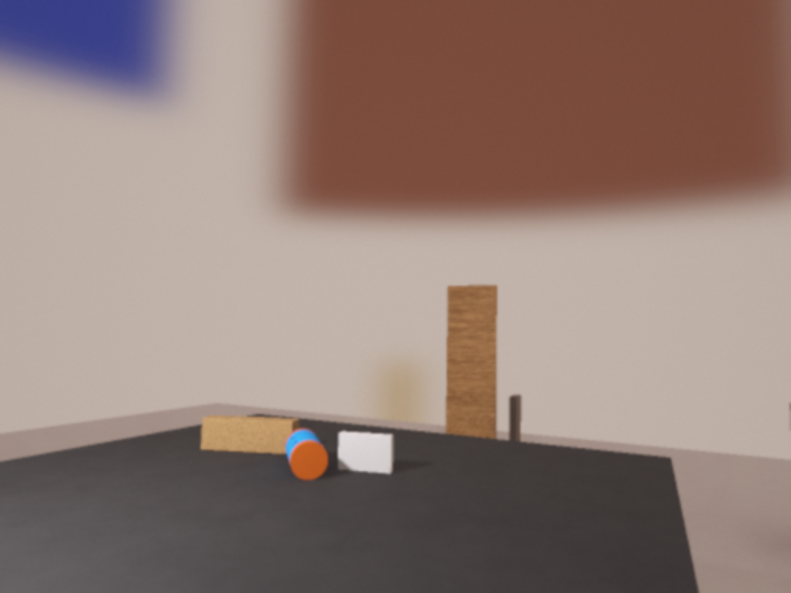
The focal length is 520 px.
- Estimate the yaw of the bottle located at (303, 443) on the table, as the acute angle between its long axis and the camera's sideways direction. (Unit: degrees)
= 74
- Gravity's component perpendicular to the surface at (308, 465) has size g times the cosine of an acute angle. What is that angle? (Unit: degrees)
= 90
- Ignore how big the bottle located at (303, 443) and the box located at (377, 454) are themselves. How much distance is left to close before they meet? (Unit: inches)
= 1.0
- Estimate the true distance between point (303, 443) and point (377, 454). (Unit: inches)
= 4.8
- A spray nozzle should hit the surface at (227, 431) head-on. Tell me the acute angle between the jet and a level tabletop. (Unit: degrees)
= 0
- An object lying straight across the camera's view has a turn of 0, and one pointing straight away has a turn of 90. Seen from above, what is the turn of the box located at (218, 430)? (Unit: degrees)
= 8
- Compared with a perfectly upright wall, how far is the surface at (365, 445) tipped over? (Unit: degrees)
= 0
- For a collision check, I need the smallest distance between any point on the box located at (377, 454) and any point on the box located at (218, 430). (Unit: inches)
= 5.0
